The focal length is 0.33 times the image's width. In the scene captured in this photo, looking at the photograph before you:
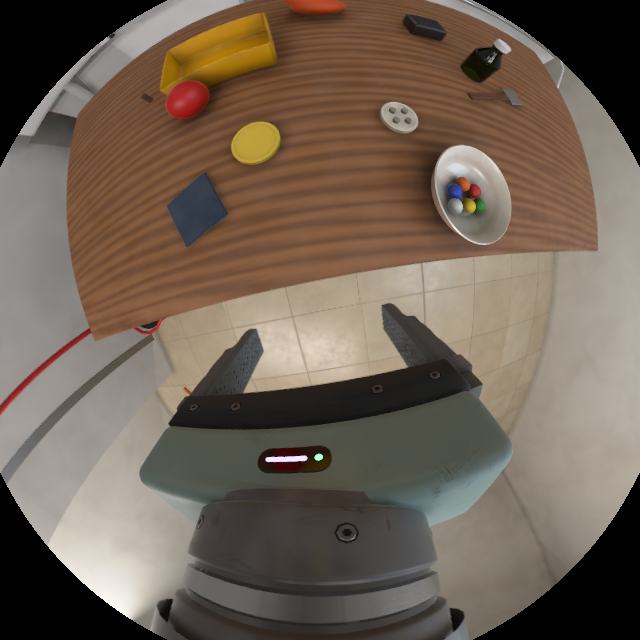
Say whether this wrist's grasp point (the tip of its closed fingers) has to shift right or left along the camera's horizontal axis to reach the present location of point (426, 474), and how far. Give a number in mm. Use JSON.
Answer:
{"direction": "right", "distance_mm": 23}

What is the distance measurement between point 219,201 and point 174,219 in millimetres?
88

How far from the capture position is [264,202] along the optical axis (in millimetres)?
265

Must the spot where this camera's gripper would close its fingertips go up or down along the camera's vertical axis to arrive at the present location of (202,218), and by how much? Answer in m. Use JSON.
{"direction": "up", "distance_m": 0.162}

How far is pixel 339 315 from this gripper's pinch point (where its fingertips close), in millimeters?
990

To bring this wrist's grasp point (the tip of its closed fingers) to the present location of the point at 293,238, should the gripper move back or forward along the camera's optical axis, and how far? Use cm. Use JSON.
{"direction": "forward", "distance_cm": 9.8}

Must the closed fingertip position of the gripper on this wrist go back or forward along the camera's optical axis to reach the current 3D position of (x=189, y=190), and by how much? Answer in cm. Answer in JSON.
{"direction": "forward", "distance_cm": 6.2}

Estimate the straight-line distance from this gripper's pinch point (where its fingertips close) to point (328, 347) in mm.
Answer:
1066

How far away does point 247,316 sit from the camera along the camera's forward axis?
1179 mm

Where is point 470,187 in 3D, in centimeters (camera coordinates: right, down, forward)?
(22.9, -20.1, 22.3)

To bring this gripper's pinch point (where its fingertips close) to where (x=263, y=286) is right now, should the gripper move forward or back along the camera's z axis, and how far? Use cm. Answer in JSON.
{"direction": "forward", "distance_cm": 12.3}

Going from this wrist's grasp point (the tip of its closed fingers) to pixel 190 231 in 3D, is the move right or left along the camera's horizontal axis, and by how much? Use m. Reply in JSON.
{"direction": "left", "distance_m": 0.202}

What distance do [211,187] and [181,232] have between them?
0.086m

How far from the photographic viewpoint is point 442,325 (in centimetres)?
118.0

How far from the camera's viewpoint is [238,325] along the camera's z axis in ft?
3.937

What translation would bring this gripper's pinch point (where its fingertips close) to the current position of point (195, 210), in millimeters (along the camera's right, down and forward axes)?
(-191, -176, 74)

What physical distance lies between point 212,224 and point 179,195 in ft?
0.289

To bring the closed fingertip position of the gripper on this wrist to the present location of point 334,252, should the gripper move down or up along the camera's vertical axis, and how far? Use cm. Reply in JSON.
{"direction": "up", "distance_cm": 10.3}

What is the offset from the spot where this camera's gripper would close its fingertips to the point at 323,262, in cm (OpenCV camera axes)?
(0.5, -8.9, 11.0)

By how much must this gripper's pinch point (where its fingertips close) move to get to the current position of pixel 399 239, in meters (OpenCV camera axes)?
(0.115, -0.125, 0.095)
